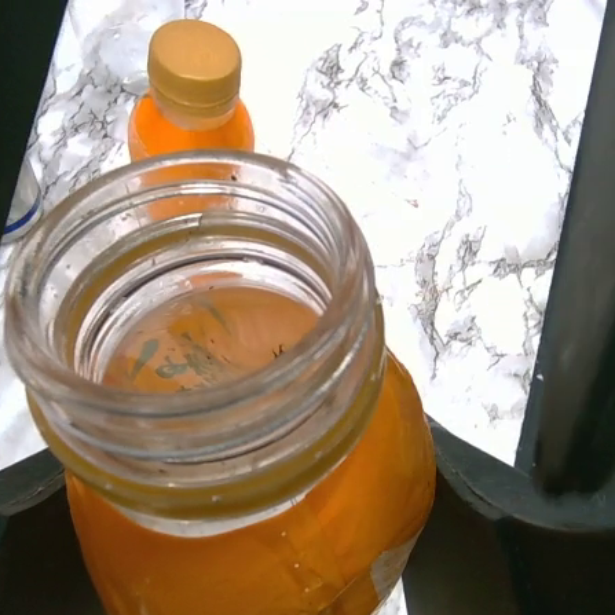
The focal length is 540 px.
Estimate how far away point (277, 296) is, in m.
0.08
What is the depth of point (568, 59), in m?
0.47
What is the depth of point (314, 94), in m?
0.40
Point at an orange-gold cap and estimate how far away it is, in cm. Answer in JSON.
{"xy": [194, 68], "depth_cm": 22.4}
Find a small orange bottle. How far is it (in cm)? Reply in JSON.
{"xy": [190, 109], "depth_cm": 23.3}
